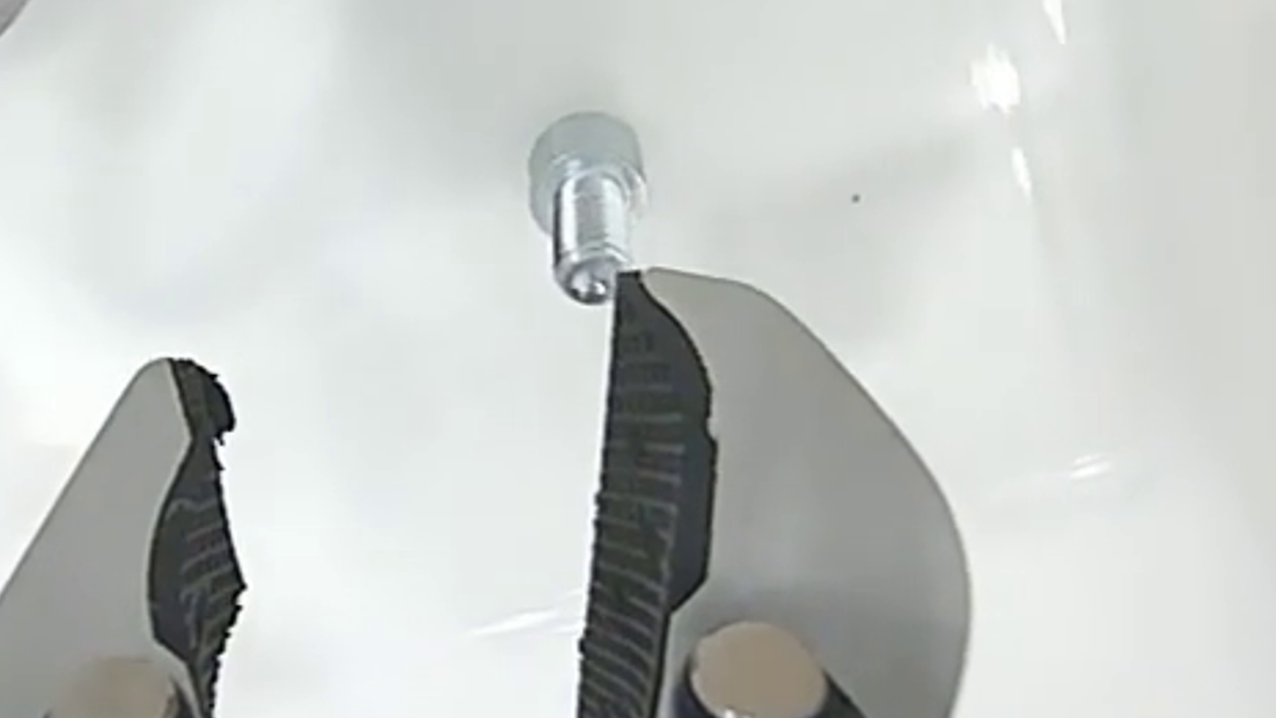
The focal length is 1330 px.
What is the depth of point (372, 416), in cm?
17.4
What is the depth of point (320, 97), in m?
0.14
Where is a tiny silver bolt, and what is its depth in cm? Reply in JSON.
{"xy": [584, 199], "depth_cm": 13.9}
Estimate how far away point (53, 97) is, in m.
0.14
